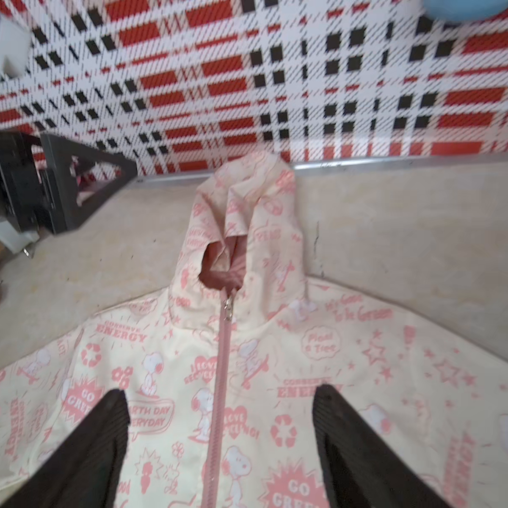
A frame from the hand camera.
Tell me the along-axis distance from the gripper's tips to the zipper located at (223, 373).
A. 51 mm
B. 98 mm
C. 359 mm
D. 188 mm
D. 188 mm

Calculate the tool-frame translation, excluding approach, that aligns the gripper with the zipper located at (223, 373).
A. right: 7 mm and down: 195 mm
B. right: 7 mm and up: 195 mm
A. right: 7 mm and down: 195 mm

